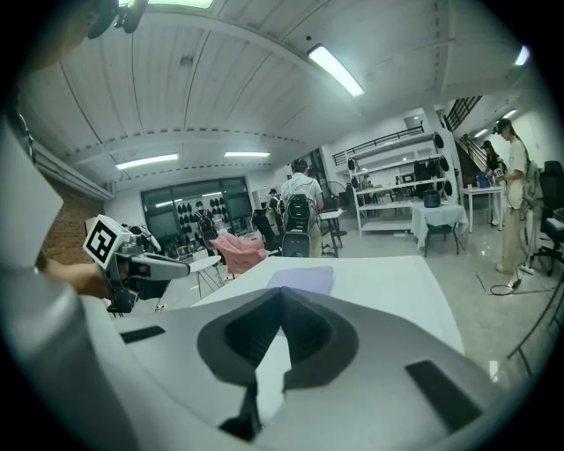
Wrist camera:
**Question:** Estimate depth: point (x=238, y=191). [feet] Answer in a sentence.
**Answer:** The distance from the camera to point (x=238, y=191) comes out to 15.6 feet.

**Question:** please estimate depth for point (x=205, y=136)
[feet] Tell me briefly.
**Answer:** The camera is separated from point (x=205, y=136) by 6.7 feet.

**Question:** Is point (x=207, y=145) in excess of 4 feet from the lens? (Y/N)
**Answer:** Y

